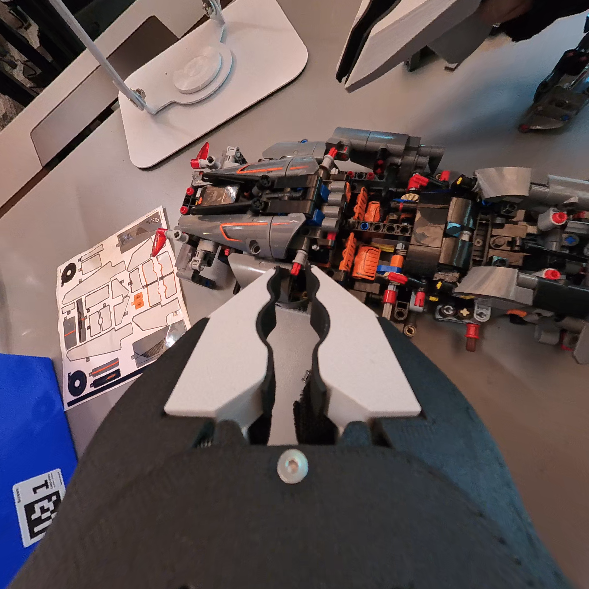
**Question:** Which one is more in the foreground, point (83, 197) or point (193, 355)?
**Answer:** Point (193, 355)

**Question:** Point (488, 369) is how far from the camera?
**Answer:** 15.2 cm

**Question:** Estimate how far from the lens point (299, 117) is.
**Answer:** 23.8 cm

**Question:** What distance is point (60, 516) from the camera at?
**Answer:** 4.6 cm

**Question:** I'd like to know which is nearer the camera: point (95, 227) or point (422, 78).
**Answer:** Point (422, 78)

